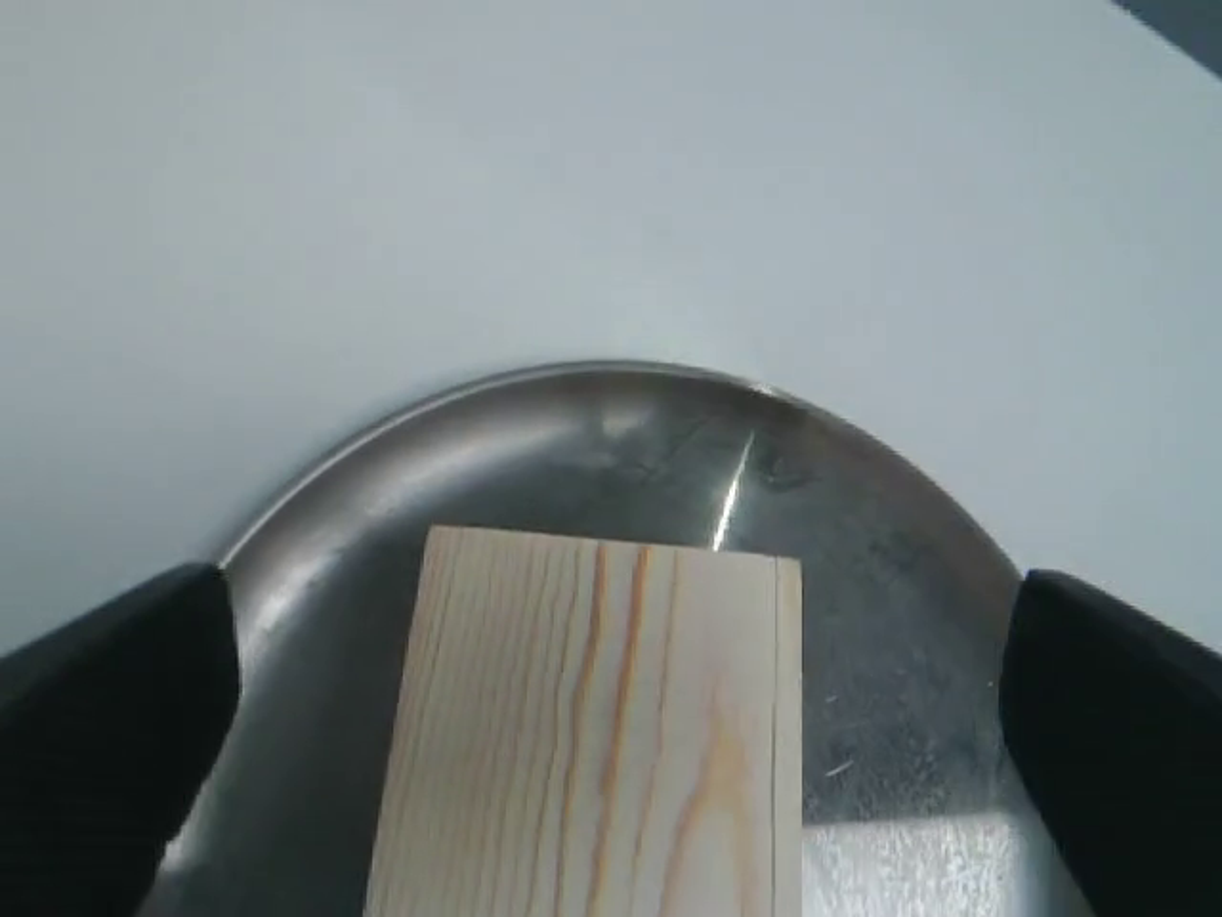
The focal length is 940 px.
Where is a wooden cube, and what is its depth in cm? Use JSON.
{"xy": [604, 633], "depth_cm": 18.3}
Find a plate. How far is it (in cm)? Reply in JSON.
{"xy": [573, 413], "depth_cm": 29.0}
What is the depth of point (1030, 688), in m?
0.091
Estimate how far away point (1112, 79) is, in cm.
36.6
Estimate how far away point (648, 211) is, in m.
0.325
